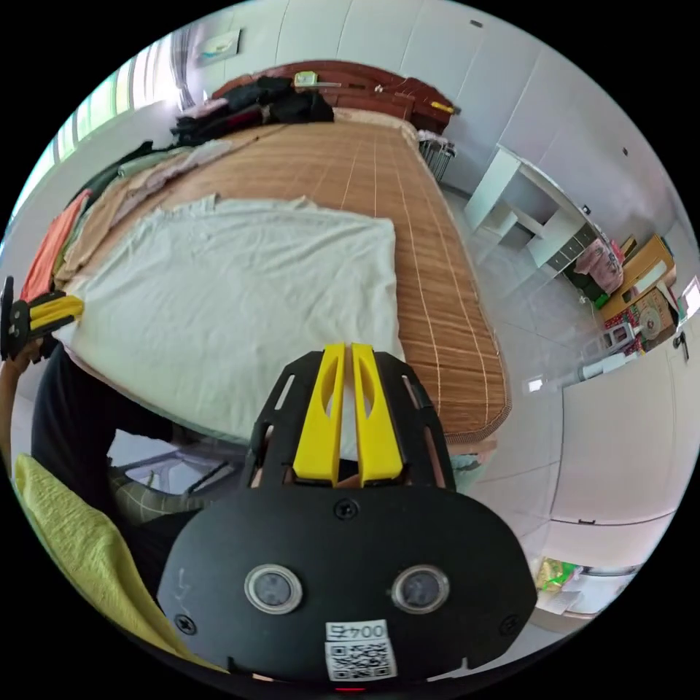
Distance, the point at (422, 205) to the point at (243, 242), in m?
It's about 0.442 m.

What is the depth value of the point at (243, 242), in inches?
Roughly 11.2 in from the viewpoint.

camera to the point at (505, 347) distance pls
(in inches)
Maybe 43.2 in.

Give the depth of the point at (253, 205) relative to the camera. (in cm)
Estimated at 32.9 cm.

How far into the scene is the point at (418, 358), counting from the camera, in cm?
Maybe 24.2 cm.

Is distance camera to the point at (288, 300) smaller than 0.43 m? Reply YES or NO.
YES.

